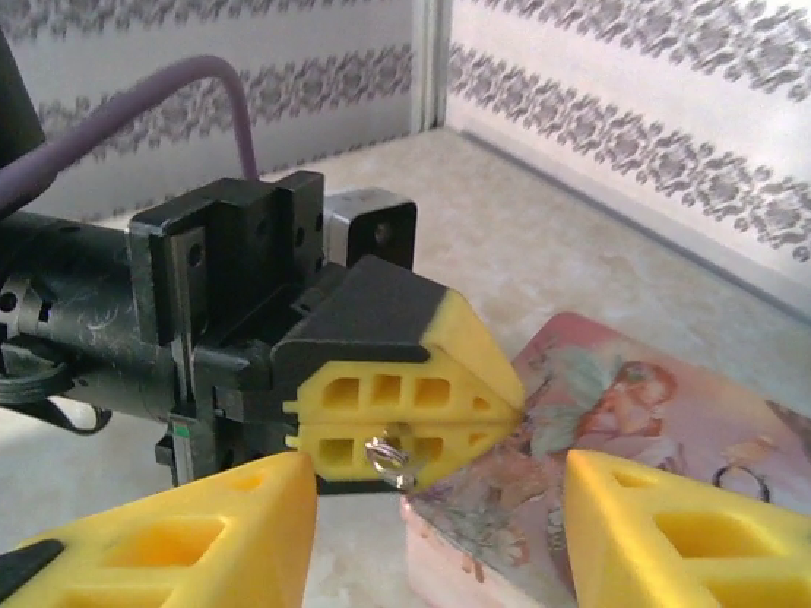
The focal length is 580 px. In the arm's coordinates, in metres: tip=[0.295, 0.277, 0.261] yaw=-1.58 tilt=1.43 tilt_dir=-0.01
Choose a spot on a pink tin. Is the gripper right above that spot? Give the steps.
Pink tin: pixel (658, 420)
Spot straight below the gripper: below the picture
Gap right in the picture ≈ 0.126 m
Gap up in the picture ≈ 0.153 m
Picture right, in the arm's axes = (cos(yaw), sin(yaw)) = (cos(-1.58), sin(-1.58)) = (-0.009, -1.000)
Picture up, in the arm's axes = (-sin(yaw), cos(yaw)) = (1.000, -0.009)
Move = gap right · picture right + gap up · picture up = 0.126 · (-0.009, -1.000) + 0.153 · (1.000, -0.009) = (0.152, -0.127) m
New position = tip + move = (0.295, 0.277) + (0.152, -0.127) = (0.447, 0.150) m
Distance to move = √(0.152² + (-0.127)²) = 0.198 m
Lined up (within 0.02 m)? 0.198 ≥ 0.02, so no
